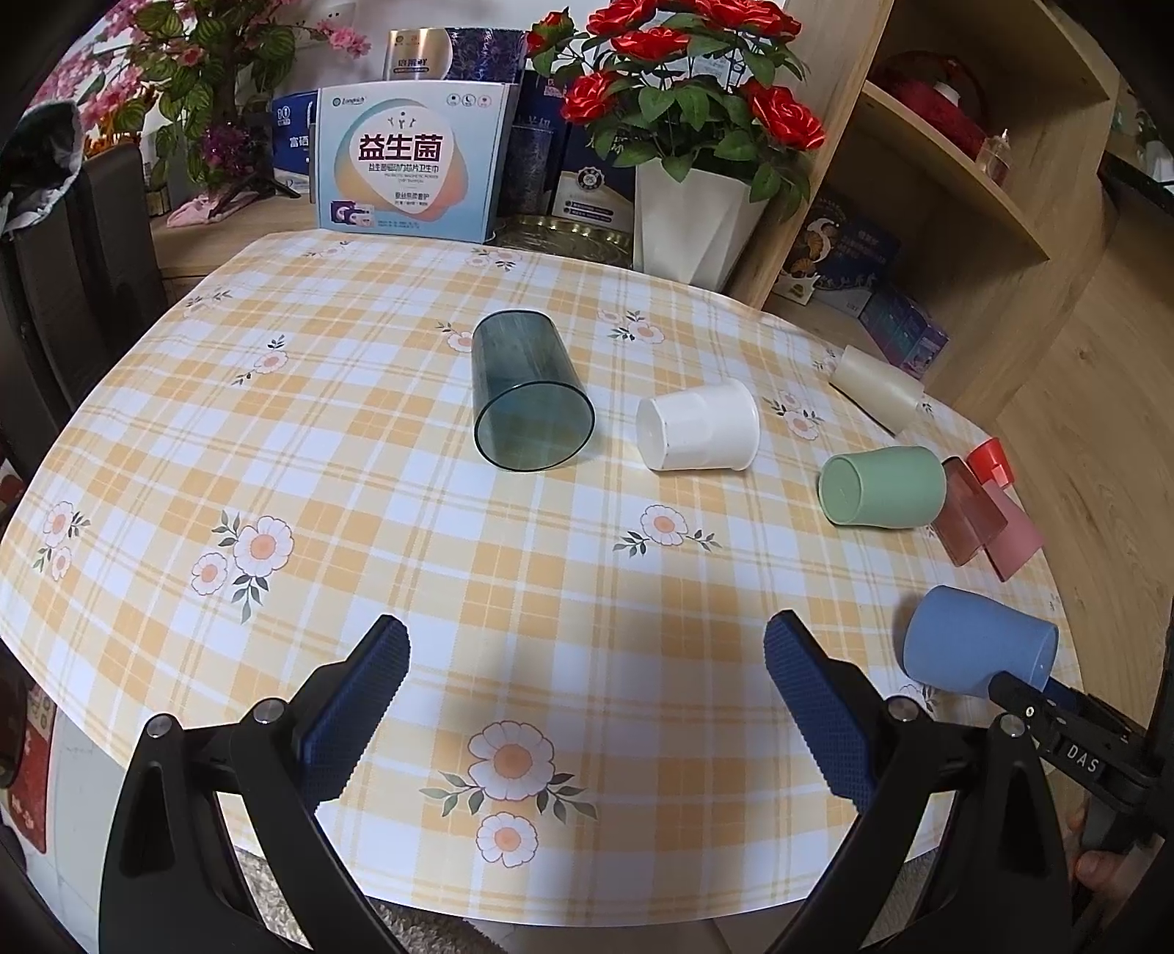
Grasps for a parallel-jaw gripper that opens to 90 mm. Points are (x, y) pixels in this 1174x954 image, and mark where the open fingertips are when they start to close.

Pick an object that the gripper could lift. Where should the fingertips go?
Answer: [[447, 374], [587, 386]]

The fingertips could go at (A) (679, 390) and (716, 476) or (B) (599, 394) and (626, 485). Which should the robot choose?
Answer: A

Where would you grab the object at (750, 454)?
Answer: [[677, 387], [721, 480]]

